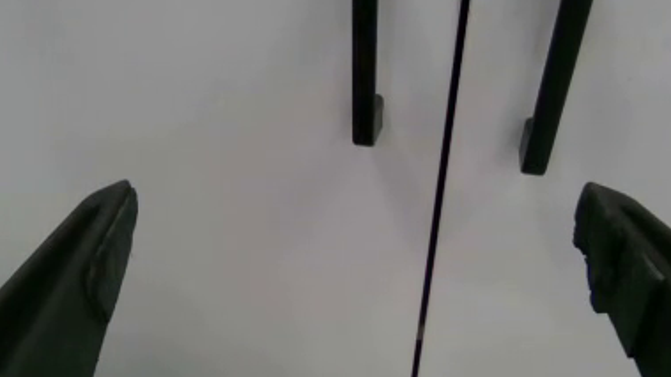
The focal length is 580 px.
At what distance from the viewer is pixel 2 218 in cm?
42.5

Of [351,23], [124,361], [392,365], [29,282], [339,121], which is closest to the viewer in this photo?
[29,282]

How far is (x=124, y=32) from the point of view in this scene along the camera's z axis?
30.2 cm

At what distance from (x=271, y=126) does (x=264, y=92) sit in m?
0.020

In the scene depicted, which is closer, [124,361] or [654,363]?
[654,363]

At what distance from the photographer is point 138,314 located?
45.2 cm

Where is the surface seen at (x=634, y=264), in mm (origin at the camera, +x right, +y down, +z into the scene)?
(54, 14, 106)

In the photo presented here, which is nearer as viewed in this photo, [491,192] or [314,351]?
[491,192]

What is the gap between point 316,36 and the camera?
0.278m

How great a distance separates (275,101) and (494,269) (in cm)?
15.9

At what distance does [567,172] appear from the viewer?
11.46 inches

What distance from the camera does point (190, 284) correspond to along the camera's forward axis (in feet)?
1.355

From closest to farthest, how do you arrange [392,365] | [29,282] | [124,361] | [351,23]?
[29,282] → [351,23] → [392,365] → [124,361]

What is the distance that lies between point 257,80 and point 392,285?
6.06 inches

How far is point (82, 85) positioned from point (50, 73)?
0.020m

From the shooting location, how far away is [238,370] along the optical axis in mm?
466

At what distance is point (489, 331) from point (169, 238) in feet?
0.725

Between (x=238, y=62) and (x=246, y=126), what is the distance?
0.122 feet

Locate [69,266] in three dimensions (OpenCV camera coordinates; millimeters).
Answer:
(-45, 13, 95)

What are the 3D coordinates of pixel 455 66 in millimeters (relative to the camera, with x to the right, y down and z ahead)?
(55, -56, 274)

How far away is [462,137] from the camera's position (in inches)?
11.53

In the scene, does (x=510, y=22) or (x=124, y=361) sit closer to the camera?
(x=510, y=22)

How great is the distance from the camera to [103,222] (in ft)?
0.353
